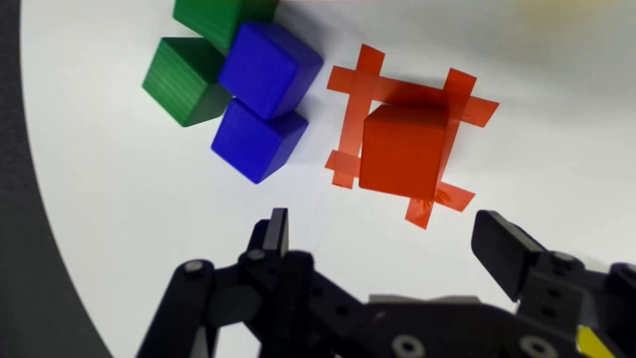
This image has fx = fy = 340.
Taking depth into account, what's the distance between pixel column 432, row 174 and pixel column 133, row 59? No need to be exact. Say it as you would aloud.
Thirty centimetres
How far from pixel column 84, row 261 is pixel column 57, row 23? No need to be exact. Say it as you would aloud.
Thirty-four centimetres
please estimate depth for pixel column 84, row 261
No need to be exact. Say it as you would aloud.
Fifty-one centimetres
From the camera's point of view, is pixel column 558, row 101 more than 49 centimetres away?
No
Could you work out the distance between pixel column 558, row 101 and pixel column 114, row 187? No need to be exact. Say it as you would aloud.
Forty-five centimetres
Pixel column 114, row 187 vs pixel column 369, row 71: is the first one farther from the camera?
Yes
